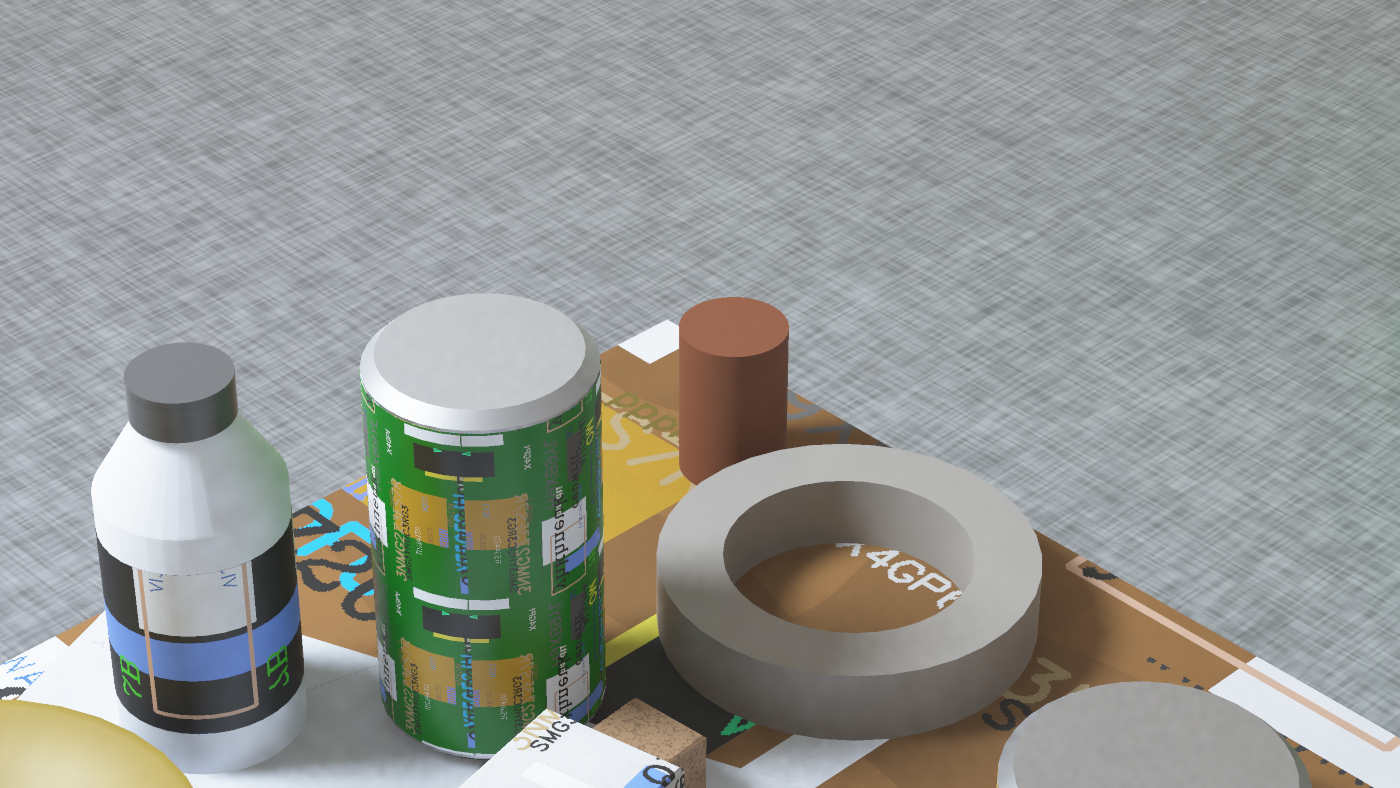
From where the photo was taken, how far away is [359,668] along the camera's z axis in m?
0.999

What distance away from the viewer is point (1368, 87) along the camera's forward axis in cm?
280.5

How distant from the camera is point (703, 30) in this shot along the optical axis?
288.4cm

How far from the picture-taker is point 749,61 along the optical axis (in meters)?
2.839

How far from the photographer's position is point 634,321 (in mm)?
2504

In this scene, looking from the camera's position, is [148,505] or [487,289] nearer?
[148,505]

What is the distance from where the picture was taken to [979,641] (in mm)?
975

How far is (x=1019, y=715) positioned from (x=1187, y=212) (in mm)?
1694

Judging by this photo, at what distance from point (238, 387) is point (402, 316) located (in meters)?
1.517

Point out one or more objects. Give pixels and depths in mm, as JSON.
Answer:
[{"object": "bottle", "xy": [199, 568], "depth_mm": 918}, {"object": "can", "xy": [485, 519], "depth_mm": 911}]

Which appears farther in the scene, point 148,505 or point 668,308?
point 668,308

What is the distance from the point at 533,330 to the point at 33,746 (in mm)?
185

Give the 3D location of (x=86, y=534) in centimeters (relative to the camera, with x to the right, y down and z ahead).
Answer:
(-41.7, 9.5, 228.2)

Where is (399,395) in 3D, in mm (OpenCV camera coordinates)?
(-81, 0, 903)

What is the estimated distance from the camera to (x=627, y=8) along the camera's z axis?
2.917 metres

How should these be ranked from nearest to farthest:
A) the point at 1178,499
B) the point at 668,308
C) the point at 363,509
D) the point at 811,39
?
the point at 363,509 → the point at 1178,499 → the point at 668,308 → the point at 811,39

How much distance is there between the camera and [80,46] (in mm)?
2857

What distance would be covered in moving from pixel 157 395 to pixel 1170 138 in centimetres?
191.5
